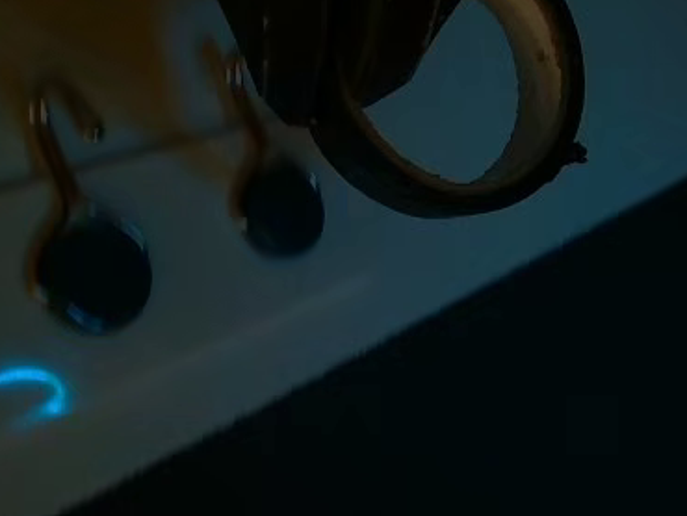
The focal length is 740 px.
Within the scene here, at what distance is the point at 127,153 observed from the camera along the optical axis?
11.7 cm

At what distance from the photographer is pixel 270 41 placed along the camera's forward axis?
80 mm

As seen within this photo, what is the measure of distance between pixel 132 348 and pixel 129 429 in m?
0.013

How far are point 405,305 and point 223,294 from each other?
0.149 feet

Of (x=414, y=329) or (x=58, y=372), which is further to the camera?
(x=414, y=329)

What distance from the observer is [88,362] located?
0.115 m

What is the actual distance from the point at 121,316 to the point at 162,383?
0.047 feet

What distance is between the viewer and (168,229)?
0.401ft

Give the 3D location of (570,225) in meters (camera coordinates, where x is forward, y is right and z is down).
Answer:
(0.200, 0.059, -0.009)

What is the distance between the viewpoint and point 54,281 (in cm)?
10.9

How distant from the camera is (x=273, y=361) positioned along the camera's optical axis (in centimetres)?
13.9

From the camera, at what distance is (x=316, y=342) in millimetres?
145

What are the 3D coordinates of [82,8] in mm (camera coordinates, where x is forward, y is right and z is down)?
(111, -42, -40)

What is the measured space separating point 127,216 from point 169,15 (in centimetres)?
3.6

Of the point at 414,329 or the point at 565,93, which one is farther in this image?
the point at 414,329

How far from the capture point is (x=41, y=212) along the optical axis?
0.353ft

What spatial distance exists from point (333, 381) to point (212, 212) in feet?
0.141

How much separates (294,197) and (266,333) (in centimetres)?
2.6

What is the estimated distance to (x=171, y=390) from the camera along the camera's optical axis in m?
0.125

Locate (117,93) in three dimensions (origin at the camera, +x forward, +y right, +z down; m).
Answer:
(0.116, -0.037, -0.027)
